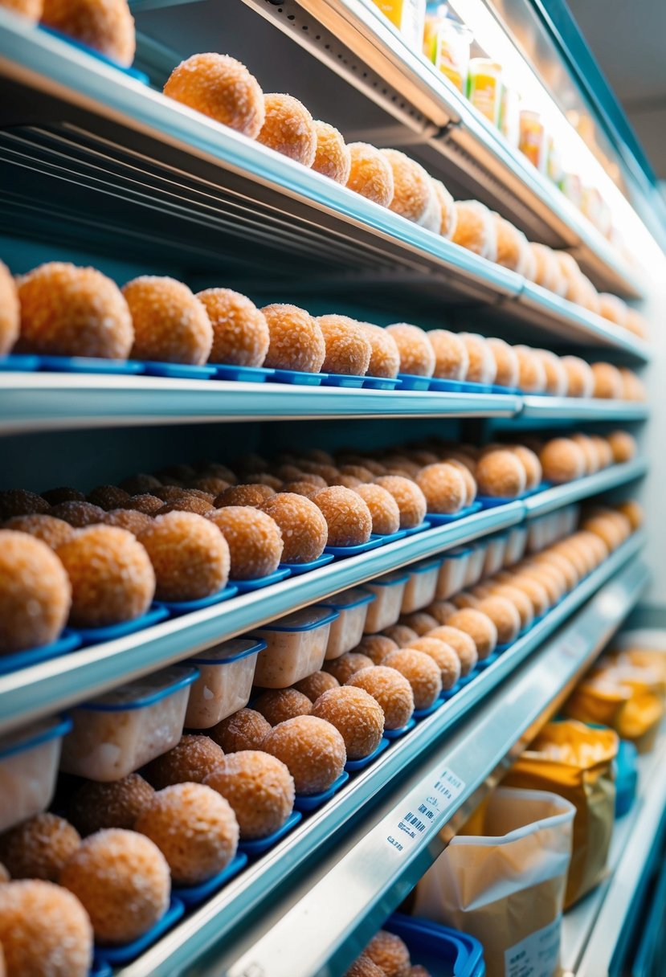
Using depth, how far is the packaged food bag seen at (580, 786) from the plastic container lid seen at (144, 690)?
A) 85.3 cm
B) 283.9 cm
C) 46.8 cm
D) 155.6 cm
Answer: A
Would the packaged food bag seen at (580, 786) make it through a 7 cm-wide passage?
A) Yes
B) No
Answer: B
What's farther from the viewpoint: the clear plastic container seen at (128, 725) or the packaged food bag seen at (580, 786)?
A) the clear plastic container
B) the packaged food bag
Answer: B
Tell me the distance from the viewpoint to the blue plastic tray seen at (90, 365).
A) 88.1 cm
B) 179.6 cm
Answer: A
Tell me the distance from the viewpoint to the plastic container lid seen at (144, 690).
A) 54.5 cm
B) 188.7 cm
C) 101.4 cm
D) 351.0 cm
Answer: C
